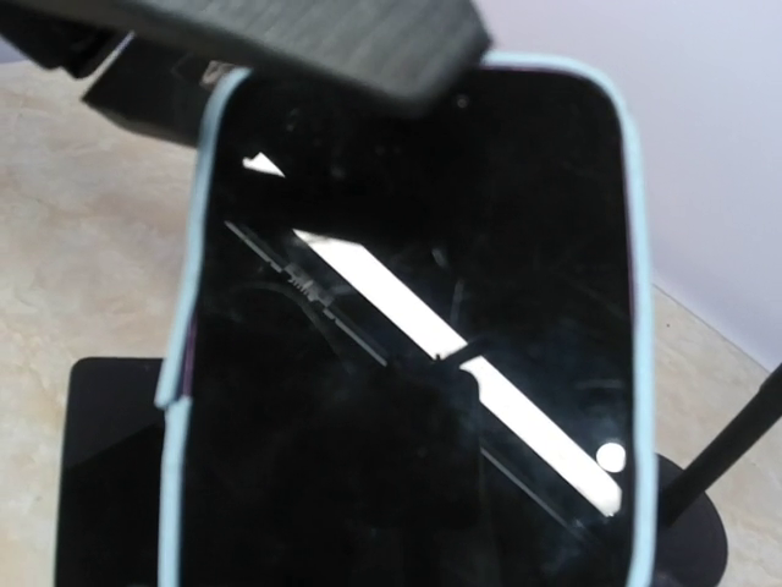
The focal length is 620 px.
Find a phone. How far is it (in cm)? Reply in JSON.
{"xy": [406, 388], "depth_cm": 9.1}
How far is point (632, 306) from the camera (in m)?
0.092
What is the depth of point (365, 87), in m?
0.066
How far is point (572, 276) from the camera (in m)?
0.094
